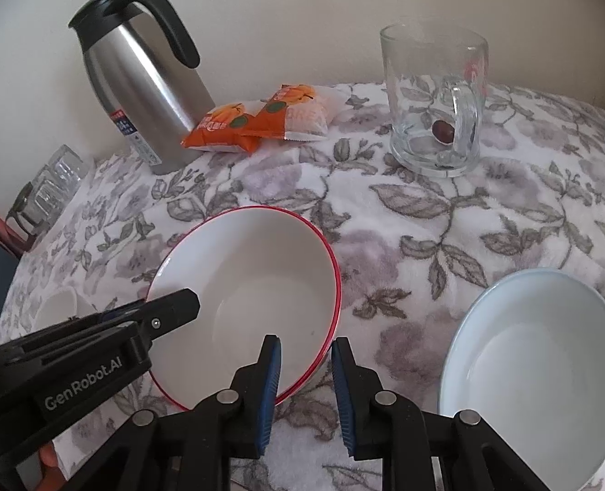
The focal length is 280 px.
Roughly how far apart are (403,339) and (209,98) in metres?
0.357

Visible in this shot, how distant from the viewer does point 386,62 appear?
0.556 ft

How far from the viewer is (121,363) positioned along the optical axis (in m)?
0.073

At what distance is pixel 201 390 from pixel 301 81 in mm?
407

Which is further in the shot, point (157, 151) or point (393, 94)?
point (157, 151)

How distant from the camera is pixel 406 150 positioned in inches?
8.33

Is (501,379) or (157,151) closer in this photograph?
(501,379)

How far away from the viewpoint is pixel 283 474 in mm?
123

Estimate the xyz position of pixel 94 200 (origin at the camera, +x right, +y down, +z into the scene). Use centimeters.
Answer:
(-36.9, -8.9, 39.6)

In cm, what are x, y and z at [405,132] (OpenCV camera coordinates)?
(8.0, -9.0, 19.8)

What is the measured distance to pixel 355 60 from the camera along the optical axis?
330mm

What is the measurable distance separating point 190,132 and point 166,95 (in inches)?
2.33

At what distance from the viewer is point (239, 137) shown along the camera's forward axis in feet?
0.913

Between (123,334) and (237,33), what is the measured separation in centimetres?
40.8

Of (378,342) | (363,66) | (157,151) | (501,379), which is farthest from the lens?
(363,66)

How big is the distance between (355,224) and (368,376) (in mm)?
132

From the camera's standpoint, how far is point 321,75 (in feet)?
1.173

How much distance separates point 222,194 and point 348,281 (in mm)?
153

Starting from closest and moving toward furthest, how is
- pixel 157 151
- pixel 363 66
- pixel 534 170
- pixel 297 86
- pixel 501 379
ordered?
pixel 501 379
pixel 534 170
pixel 297 86
pixel 157 151
pixel 363 66

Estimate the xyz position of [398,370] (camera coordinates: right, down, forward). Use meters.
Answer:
(0.055, 0.070, 0.142)

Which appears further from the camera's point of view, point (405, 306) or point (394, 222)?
point (394, 222)

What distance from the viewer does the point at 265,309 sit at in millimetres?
175

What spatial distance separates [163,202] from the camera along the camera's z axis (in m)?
0.299
